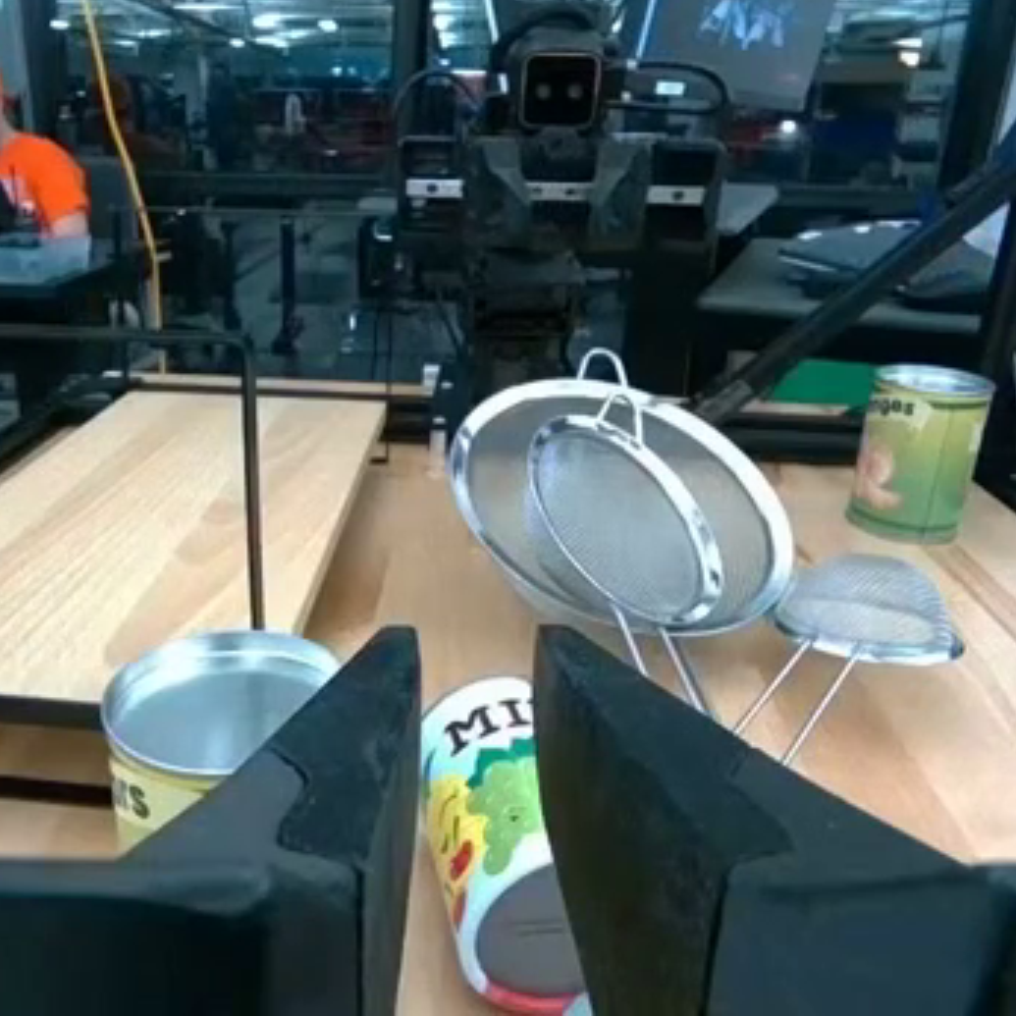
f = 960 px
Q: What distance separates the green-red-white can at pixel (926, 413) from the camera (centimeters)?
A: 57.0 cm
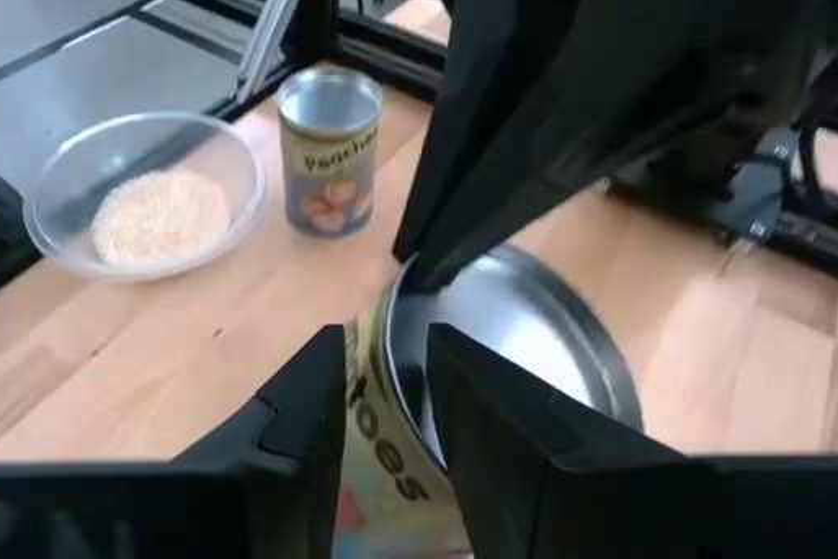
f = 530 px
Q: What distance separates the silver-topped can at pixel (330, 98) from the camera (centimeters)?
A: 33.9 cm
